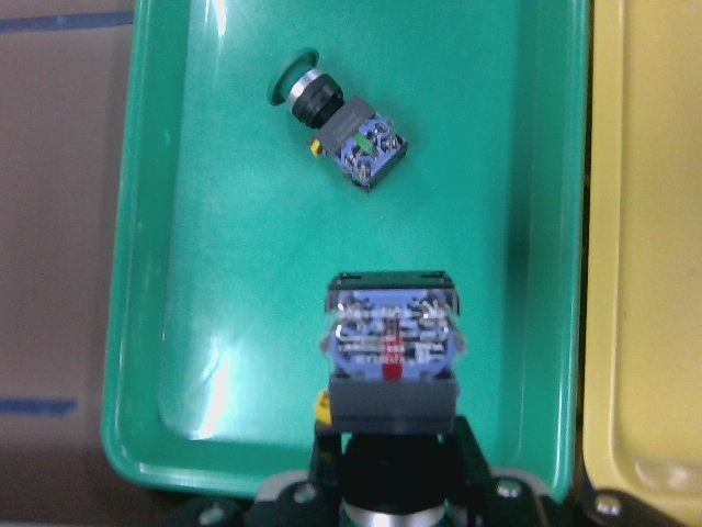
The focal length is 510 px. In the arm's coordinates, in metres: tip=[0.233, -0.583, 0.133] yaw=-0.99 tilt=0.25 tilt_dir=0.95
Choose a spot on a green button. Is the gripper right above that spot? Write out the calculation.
Green button: pixel (392, 350)
Where the gripper would land: (390, 447)
Error right in the picture ≈ 0.001 m
Error up in the picture ≈ 0.031 m
Picture right, in the arm's axes = (cos(yaw), sin(yaw)) = (cos(-0.99), sin(-0.99)) = (0.549, -0.836)
Picture up, in the arm's axes = (-sin(yaw), cos(yaw)) = (0.836, 0.549)
Move = error right × picture right + error up × picture up = 0.001 × (0.549, -0.836) + 0.031 × (0.836, 0.549) = (0.026, 0.016) m
Target = tip + move = (0.233, -0.583) + (0.026, 0.016) = (0.259, -0.567) m
Length of the move = √(0.026² + 0.016²) = 0.031 m
Lined up (within 0.02 m)? 0.031 ≥ 0.02, so no
